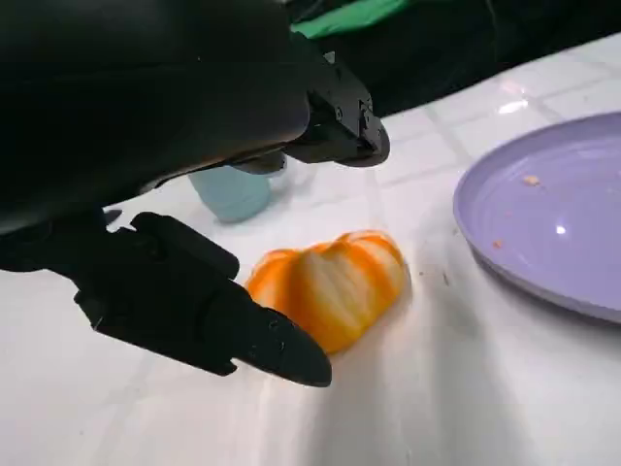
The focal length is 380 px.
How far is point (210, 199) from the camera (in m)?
0.383
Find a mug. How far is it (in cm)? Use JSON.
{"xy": [234, 194], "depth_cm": 38.0}
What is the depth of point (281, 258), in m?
0.222
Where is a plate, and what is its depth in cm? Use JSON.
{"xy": [543, 223], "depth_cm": 24.6}
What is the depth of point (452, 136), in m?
0.395
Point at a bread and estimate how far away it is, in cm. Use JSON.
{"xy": [330, 285], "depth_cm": 20.8}
